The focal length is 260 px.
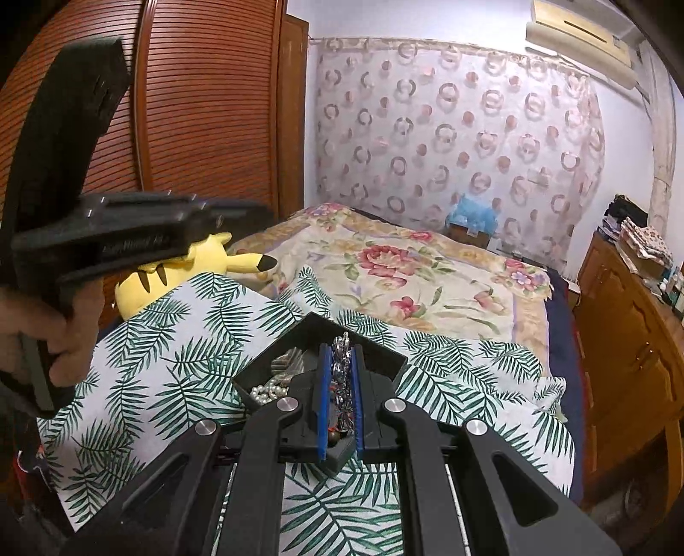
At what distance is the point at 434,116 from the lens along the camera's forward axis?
152.5cm

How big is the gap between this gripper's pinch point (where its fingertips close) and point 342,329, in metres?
0.164

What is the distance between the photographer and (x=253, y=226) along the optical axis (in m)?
0.151

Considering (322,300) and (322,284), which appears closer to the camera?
(322,300)

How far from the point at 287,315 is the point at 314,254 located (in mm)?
768

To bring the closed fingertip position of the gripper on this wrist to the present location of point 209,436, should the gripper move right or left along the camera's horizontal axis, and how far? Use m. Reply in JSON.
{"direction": "left", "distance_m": 0.039}

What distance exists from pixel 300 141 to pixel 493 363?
2.230 m

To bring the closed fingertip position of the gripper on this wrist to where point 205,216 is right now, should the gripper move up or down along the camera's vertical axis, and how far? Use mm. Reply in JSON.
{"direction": "up", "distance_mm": 68}

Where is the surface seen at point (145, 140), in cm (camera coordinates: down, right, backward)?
(-52.0, -68.8, -62.4)

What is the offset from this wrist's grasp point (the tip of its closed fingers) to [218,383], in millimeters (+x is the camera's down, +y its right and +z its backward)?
(80, -152, -157)

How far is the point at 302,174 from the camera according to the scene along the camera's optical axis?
2253 millimetres

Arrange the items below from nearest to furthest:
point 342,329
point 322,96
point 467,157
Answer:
point 342,329
point 467,157
point 322,96

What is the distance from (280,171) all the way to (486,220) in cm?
143.7

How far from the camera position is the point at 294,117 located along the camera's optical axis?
1.837m

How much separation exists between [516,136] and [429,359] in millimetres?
1726

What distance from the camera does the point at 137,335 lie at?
0.334m

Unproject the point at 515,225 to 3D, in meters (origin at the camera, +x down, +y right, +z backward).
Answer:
(-0.467, 1.289, -1.589)

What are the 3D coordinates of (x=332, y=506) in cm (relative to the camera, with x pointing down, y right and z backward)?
(19.9, -0.8, -18.0)

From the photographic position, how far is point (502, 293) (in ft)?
3.099

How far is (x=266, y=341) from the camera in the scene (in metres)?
0.347

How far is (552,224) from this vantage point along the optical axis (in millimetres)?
1402

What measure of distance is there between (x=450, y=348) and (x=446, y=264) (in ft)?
1.933

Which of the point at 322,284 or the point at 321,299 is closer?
the point at 321,299

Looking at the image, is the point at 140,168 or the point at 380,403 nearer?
the point at 380,403

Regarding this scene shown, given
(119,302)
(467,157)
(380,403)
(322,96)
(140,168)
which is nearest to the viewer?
(380,403)

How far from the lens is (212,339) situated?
1.132 ft

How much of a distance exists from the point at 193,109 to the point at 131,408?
1037mm
